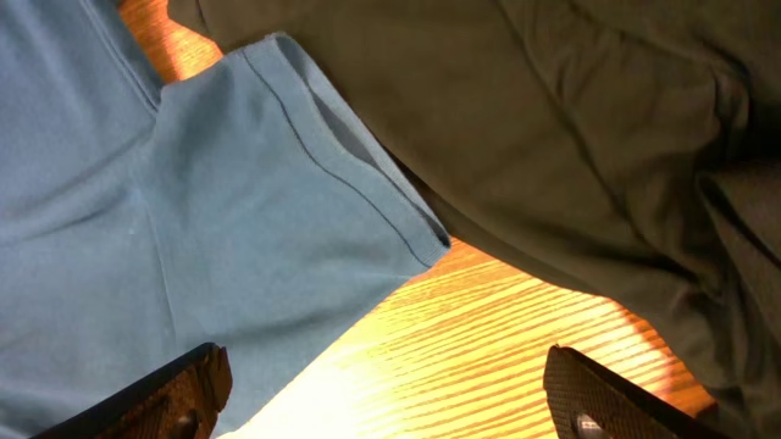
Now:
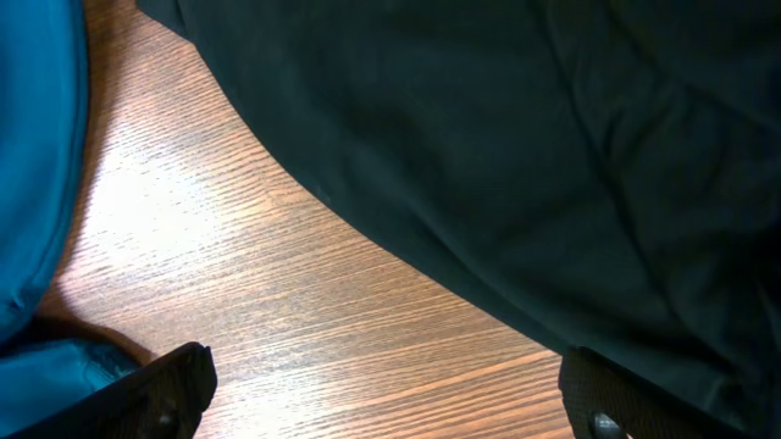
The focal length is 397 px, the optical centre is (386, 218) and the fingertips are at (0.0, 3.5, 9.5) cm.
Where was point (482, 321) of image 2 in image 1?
[472, 257]
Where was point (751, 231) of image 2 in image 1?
[691, 150]
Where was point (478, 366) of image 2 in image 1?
[473, 299]
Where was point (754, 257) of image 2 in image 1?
[697, 174]
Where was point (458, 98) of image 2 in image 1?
[430, 64]
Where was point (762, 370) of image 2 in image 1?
[719, 275]
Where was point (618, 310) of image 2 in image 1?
[589, 236]
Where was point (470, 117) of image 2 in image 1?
[442, 79]
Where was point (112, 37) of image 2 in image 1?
[151, 43]
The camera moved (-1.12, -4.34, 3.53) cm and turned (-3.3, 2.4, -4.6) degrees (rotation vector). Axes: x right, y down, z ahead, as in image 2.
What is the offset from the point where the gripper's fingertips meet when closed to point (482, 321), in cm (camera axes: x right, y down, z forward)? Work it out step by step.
Same point in image 1: (472, 257)
Lens distortion: small
Without the rotation = (472, 257) rotated by (3.3, -2.4, 4.6) degrees = (452, 240)
Parallax in y = 240 − 321 = -81 px
Pixels from centre = 240 − 218 = 22 px
Depth = (focal length × move down − pixels from centre × move ahead) / parallax = (397 × (-4.34) − 22 × 3.53) / (-81) = (-1722.98 − 77.66) / (-81) = -1800.64 / (-81) = 22.2 cm
Right of the camera = (x − centre x) × depth / focal length = (482 − 386) × 22.2 / 397 = 5.4 cm
Down from the camera = (y − centre y) × depth / focal length = (321 − 218) × 22.2 / 397 = 5.8 cm
From the fingertips = (right, down, depth) − fingertips = (5.4, 5.8, 22.2) − (0.0, 3.5, 9.5) = (5.4, 2.3, 12.7) cm
Would the fingertips close on that exact spot? no
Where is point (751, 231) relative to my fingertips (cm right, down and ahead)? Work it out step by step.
Same point in image 1: (691, 150)
Lens distortion: small
Without the rotation = (691, 150) rotated by (3.3, -2.4, 4.6) degrees = (673, 152)
Parallax in y = 152 − 231 = -79 px
Pixels from centre = 152 − 218 = -66 px
Depth = (focal length × move down − pixels from centre × move ahead) / parallax = (397 × (-4.34) − (-66) × 3.53) / (-79) = (-1722.98 − (-232.98)) / (-79) = -1490 / (-79) = 18.9 cm
Right of the camera ≈ 17.6 cm
Down from the camera ≈ 0.6 cm
From the fingertips = (right, down, depth) − fingertips = (17.6, 0.6, 18.9) − (0.0, 3.5, 9.5) = (17.6, -2.9, 9.4) cm
Would the fingertips close on that exact spot? no
